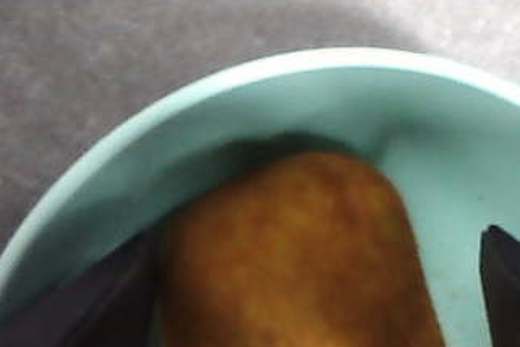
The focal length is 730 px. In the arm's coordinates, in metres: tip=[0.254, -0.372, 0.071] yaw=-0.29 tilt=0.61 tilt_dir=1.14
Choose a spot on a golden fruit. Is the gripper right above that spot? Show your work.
Golden fruit: at (303, 318)
Spot straight below the gripper: (327, 251)
Error right in the picture ≈ -0.004 m
Error up in the picture ≈ -0.010 m
Picture right, in the arm's axes = (cos(yaw), sin(yaw)) = (cos(-0.29), sin(-0.29)) = (0.958, -0.286)
Picture up, in the arm's axes = (-sin(yaw), cos(yaw)) = (0.286, 0.958)
Move = error right · picture right + error up · picture up = -0.004 · (0.958, -0.286) + (-0.010) · (0.286, 0.958) = (-0.007, -0.008) m
New position = tip + move = (0.254, -0.372) + (-0.007, -0.008) = (0.247, -0.380) m
Length of the move = √((-0.007)² + (-0.008)²) = 0.011 m
Lined up (within 0.02 m)? 0.011 < 0.02, so yes
